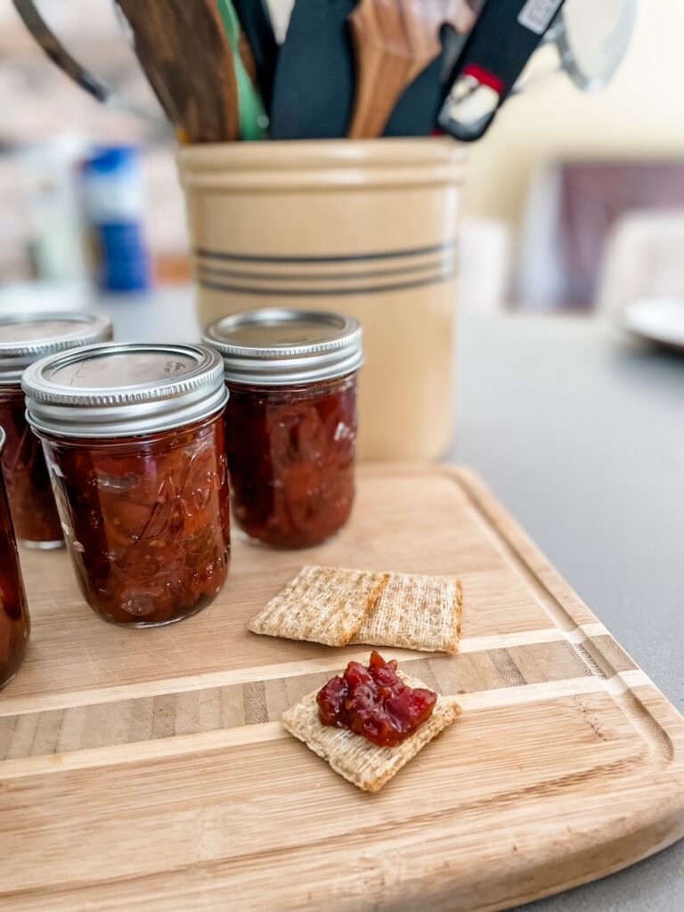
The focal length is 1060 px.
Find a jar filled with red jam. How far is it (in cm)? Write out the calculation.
Location: (138, 476)
Opposite edges: (113, 344), (165, 622)
Apparent size = sqrt((165 - 113)^2 + (622 - 344)^2) = 283 px
Physical size: about 10.1 cm
Distance from the camera = focal length * physical size / apparent size = 1060 * 10.1 / 283 = 37.8 cm
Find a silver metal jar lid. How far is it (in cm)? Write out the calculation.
Location: (124, 389)
Opposite edges: (28, 396), (223, 380)
Apparent size = sqrt((223 - 28)^2 + (396 - 380)^2) = 196 px
Physical size: about 6.8 cm
Distance from the camera = focal length * physical size / apparent size = 1060 * 6.8 / 196 = 36.8 cm
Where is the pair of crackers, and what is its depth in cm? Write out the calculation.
Location: (366, 610)
Opposite edges: (264, 608), (460, 612)
Apparent size = sqrt((460 - 264)^2 + (612 - 608)^2) = 196 px
Physical size: about 7.4 cm
Distance from the camera = focal length * physical size / apparent size = 1060 * 7.4 / 196 = 40.0 cm
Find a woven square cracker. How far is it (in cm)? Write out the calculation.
Location: (358, 747)
Opposite edges: (295, 736), (457, 716)
Apparent size = sqrt((457 - 295)^2 + (736 - 716)^2) = 163 px
Physical size: about 5.2 cm
Distance from the camera = focal length * physical size / apparent size = 1060 * 5.2 / 163 = 33.8 cm
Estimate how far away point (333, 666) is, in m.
0.38
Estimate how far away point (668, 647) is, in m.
0.39
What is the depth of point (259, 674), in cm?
37.3
